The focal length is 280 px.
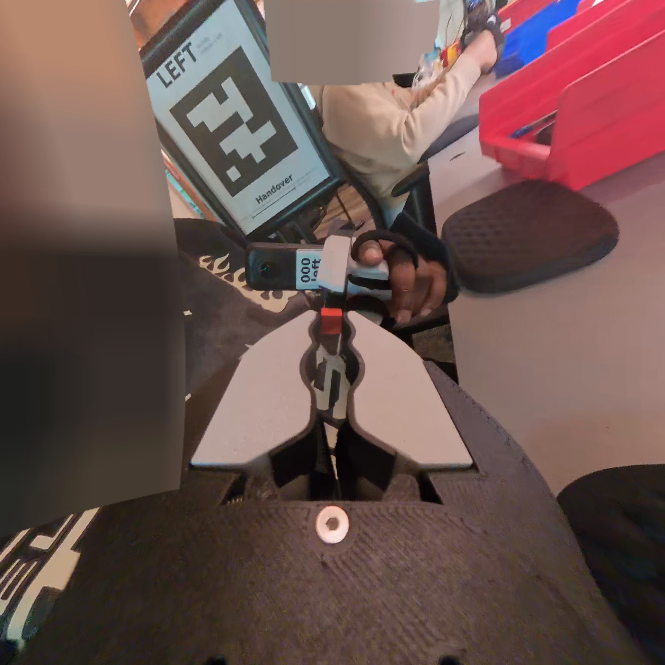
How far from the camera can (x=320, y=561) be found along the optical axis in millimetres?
45

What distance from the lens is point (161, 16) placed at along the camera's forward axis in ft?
11.72

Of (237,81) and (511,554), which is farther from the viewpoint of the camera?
(237,81)

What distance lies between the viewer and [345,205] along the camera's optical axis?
11.737 feet

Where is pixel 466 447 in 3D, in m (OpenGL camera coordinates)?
(0.032, -0.028, -0.068)

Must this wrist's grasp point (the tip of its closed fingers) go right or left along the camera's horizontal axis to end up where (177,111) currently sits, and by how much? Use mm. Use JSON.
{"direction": "left", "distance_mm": 253}

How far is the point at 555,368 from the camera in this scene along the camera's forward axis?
0.599 ft

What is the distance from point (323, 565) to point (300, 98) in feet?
1.93

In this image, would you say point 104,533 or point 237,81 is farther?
point 237,81

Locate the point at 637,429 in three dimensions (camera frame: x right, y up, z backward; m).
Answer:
(0.154, -0.049, -0.141)

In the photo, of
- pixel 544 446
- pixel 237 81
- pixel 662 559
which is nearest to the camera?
pixel 662 559

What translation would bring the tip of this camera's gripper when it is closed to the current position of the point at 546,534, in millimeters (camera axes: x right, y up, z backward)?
(40, -46, 92)

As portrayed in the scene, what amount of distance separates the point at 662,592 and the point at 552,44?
2.993 feet

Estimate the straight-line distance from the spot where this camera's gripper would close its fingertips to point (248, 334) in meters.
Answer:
0.15

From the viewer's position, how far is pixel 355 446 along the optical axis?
72 mm

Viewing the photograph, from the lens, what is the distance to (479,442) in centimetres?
6.9

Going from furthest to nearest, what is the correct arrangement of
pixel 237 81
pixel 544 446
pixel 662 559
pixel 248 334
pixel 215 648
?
pixel 237 81 > pixel 248 334 > pixel 544 446 > pixel 662 559 > pixel 215 648

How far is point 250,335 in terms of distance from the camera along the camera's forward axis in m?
0.27

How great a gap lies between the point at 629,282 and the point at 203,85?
0.59 m

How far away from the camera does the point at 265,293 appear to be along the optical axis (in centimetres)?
34.0

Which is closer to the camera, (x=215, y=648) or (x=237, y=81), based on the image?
(x=215, y=648)

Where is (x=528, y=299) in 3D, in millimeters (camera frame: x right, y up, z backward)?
(163, 27, -233)

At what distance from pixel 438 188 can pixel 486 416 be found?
547 millimetres

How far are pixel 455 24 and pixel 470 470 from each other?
88.28 inches

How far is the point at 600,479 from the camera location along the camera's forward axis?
124 mm

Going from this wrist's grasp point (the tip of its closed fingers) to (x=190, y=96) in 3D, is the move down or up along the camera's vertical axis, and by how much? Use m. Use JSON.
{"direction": "up", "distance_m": 0.369}

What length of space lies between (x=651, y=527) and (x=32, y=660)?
0.583 ft
